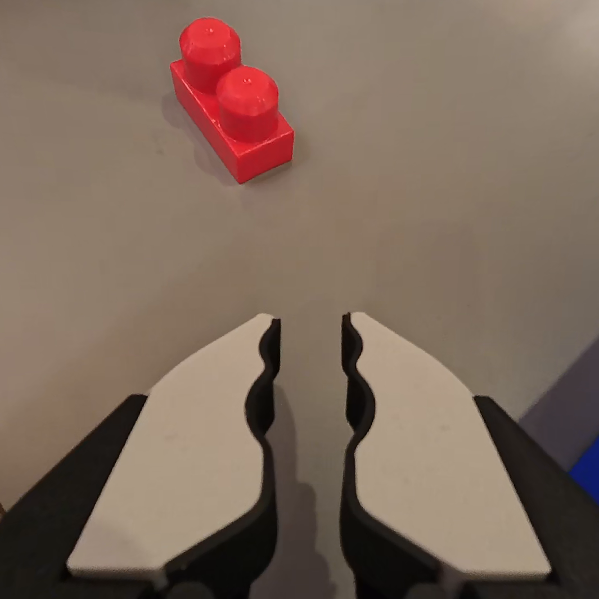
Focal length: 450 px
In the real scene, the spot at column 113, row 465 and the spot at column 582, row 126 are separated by 11.7 inches, point to point.
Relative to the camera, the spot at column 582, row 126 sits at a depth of 10.5 inches.
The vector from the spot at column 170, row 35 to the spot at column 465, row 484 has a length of 11.0 inches.
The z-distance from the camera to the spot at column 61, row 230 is 8.5 inches.
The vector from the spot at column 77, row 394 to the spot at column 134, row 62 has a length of 7.1 inches.
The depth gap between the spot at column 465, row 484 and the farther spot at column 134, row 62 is 7.5 inches.
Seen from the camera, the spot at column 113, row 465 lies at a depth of 3.0 inches.
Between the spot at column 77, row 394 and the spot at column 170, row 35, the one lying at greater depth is the spot at column 170, row 35.
